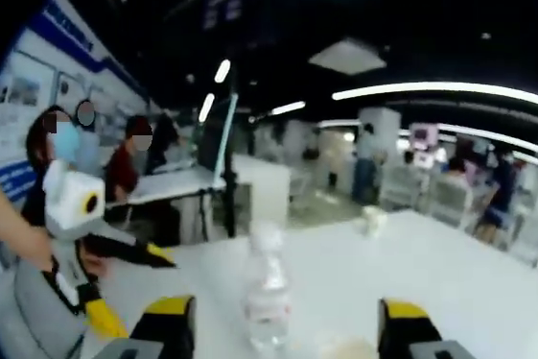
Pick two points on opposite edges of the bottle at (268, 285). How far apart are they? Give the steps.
Physical size ≈ 4.3 cm
Edges: (248, 285), (289, 285)
Size in pixels = 289 - 248 = 41 px
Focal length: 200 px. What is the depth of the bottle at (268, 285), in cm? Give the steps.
Distance = focal length * physical size / size in pixels = 200 * 4.3 / 41 = 21.0 cm
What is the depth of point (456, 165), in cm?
152.2
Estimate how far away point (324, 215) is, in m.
2.945
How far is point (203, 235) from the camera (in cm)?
163.8
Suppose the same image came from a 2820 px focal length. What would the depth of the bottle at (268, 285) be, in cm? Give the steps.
Distance = focal length * physical size / size in pixels = 2820 * 4.3 / 41 = 295.8 cm
